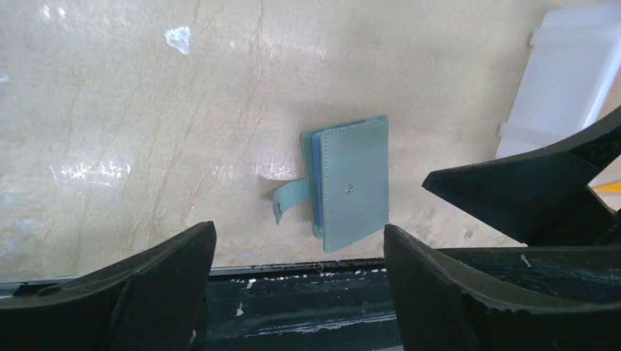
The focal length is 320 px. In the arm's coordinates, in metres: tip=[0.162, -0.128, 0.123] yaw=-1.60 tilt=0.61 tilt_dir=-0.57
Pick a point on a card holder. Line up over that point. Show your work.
Card holder: at (343, 186)
Where the gripper would land: (254, 164)
Gap right in the picture ≈ 0.064 m
Gap up in the picture ≈ -0.015 m
Picture right, in the arm's axes = (cos(yaw), sin(yaw)) = (cos(-1.60), sin(-1.60)) = (-0.029, -1.000)
Picture up, in the arm's axes = (-sin(yaw), cos(yaw)) = (1.000, -0.029)
Move = gap right × picture right + gap up × picture up = 0.064 × (-0.029, -1.000) + (-0.015) × (1.000, -0.029) = (-0.017, -0.064) m
Target = tip + move = (0.162, -0.128) + (-0.017, -0.064) = (0.145, -0.192) m
Distance to move = √((-0.017)² + (-0.064)²) = 0.066 m
Lined up to begin with (within 0.02 m)? 0.066 ≥ 0.02, so no
